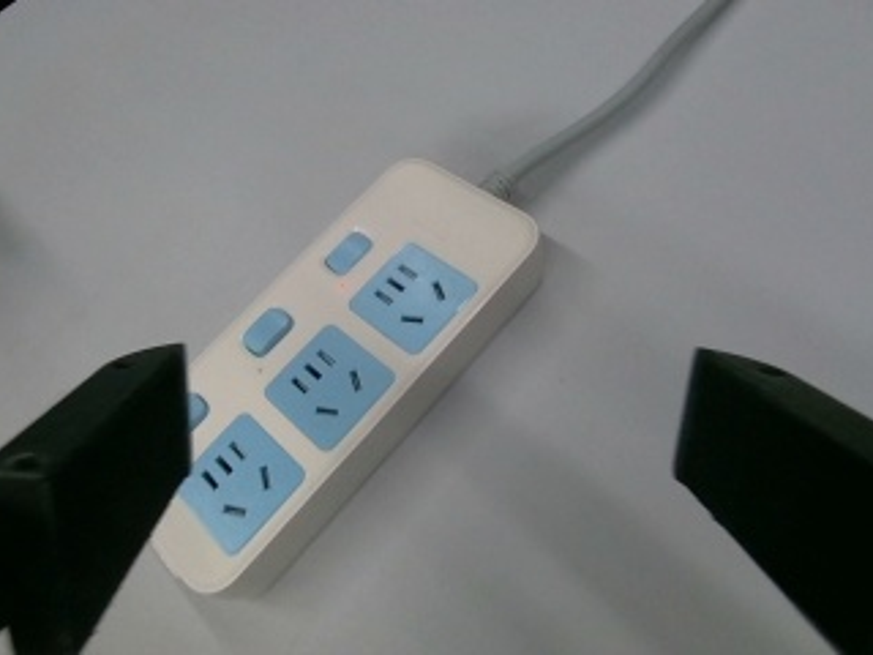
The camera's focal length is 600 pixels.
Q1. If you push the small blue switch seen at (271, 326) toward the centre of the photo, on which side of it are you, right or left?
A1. left

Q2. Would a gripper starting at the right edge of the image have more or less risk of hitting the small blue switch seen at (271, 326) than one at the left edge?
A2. less

